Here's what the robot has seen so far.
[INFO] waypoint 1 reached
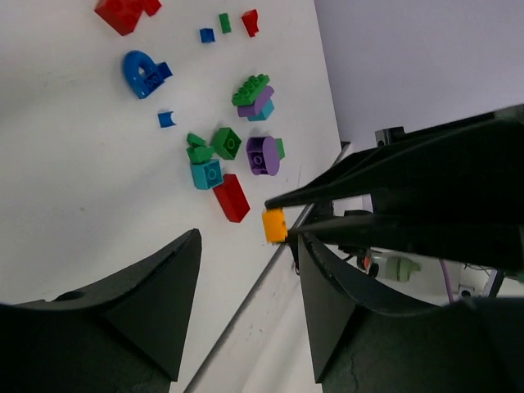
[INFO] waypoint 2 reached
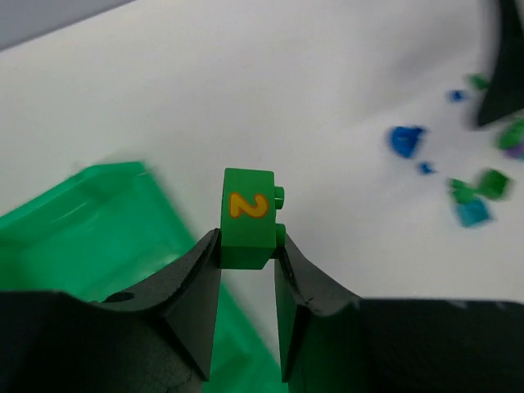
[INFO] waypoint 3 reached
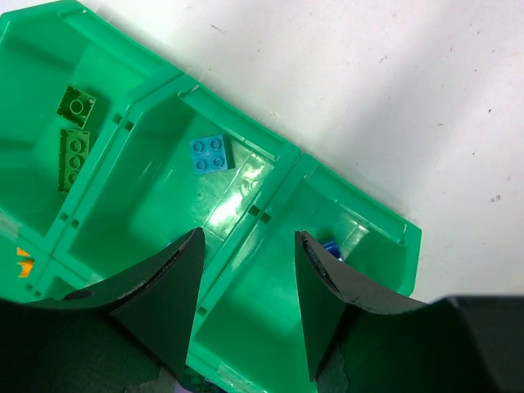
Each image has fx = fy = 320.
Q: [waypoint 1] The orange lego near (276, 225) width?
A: 1.1 cm
